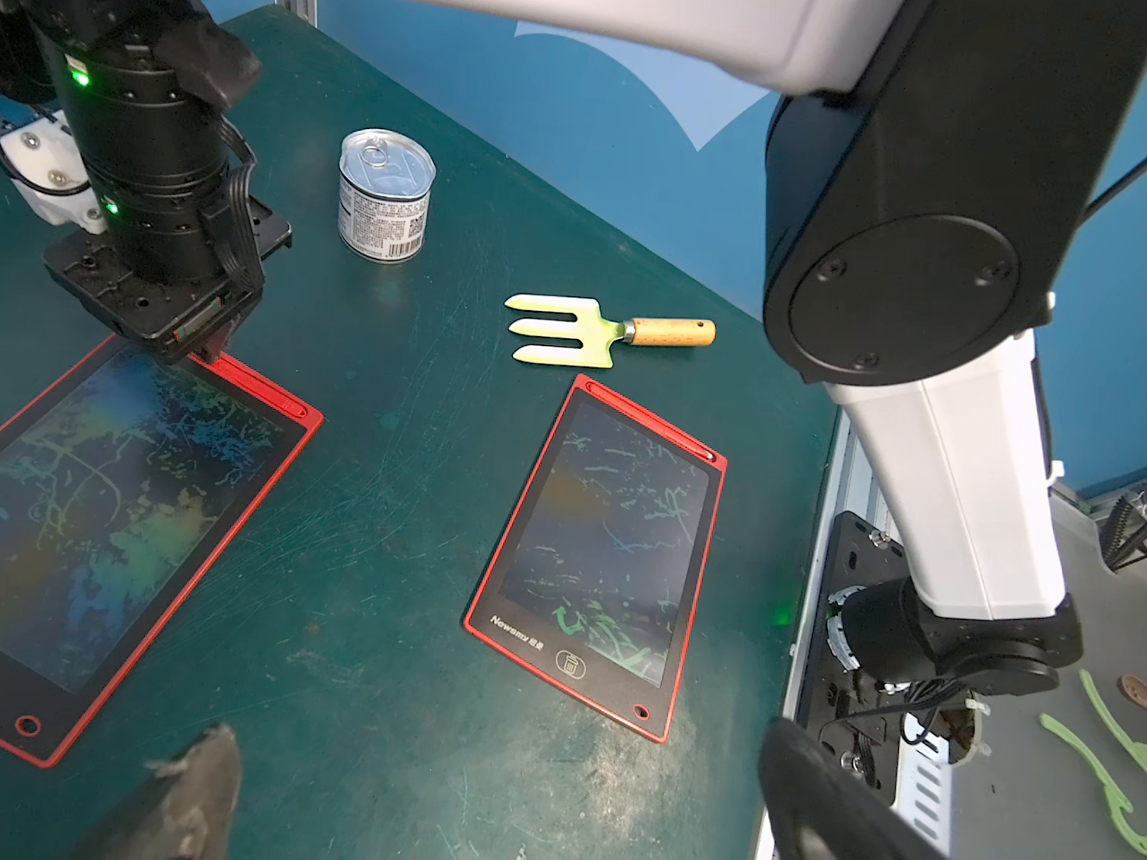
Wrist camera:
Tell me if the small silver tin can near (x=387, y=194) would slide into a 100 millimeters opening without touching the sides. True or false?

True

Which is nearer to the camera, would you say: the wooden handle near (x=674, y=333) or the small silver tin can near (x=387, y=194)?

The small silver tin can

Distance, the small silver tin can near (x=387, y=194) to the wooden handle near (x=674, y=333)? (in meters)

0.265 meters

